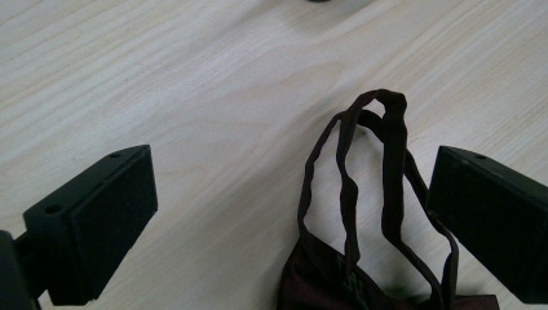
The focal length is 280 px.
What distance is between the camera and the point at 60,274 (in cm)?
5.9

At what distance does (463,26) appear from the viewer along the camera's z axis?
0.553ft

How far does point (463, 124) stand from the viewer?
0.532 ft

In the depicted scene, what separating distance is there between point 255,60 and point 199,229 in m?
0.094

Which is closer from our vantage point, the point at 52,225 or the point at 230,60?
the point at 52,225

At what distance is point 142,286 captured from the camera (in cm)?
13.5

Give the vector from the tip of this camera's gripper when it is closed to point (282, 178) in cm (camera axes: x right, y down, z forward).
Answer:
(-0.6, 0.6, 3.5)

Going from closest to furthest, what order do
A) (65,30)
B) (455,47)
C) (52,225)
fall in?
1. (52,225)
2. (65,30)
3. (455,47)

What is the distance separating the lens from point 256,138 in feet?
0.487

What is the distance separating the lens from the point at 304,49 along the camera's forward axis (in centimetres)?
15.6

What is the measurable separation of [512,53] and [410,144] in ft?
0.297

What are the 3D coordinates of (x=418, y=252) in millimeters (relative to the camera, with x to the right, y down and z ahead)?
(79, 54, 152)

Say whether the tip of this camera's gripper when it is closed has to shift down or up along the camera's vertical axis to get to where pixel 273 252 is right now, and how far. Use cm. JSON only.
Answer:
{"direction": "down", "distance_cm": 4.4}

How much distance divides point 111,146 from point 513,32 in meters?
0.243

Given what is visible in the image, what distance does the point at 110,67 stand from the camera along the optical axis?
0.143 meters

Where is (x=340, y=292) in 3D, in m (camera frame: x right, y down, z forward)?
(0.034, 0.069, 0.138)

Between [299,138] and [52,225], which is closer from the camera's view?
[52,225]

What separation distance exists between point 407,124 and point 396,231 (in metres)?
0.060

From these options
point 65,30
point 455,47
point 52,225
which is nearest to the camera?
point 52,225

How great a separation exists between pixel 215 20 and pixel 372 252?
0.498 ft

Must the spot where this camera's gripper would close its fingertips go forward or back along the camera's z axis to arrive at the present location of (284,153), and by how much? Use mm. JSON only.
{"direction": "forward", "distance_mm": 37}

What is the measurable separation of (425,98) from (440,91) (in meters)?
0.011

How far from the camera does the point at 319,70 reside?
15.6 centimetres

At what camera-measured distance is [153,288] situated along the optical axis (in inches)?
5.33

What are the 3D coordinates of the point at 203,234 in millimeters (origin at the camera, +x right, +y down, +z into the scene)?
(-35, 40, 141)

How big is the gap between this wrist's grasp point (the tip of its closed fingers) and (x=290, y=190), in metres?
0.037

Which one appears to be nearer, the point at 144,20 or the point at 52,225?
the point at 52,225
